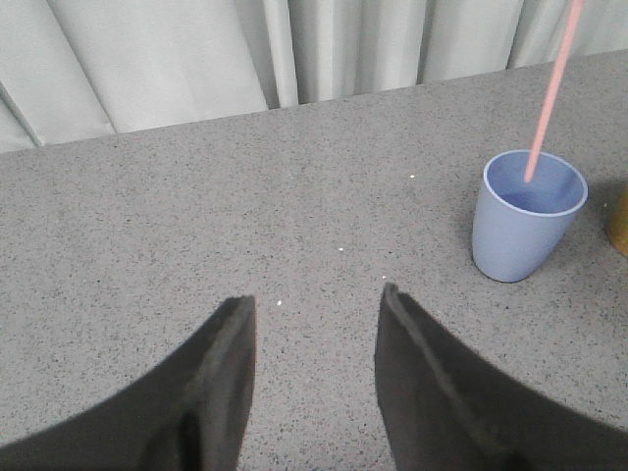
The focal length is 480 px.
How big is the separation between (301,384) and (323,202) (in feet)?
0.673

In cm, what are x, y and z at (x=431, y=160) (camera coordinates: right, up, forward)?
(13.7, 6.3, 56.9)

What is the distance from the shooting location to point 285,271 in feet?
1.523

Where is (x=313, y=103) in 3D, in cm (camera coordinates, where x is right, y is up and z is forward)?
(-0.2, 15.1, 65.8)

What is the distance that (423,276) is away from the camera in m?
0.454

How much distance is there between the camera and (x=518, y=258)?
1.339ft

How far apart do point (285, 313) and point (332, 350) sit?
0.181 feet

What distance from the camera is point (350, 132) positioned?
61.0 cm

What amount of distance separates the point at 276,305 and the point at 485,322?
18.4 cm

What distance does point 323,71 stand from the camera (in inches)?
25.65

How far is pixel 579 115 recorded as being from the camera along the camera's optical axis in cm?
61.9

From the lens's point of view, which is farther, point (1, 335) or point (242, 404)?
point (1, 335)

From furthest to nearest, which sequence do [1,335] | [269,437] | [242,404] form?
[1,335] > [269,437] > [242,404]

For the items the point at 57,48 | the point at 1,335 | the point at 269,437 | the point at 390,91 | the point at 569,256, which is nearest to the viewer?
the point at 269,437

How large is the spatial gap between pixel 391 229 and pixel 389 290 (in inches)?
15.25

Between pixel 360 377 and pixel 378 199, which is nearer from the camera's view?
pixel 360 377

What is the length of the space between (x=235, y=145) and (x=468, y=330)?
0.347 m

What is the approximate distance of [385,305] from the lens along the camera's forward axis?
110 mm

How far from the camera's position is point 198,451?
7.5 centimetres

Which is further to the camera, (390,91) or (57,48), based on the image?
(390,91)

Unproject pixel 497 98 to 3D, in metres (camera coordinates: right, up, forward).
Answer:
(0.245, 0.154, 0.649)

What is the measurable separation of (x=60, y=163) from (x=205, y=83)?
19.8 cm

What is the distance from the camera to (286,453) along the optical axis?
352 mm
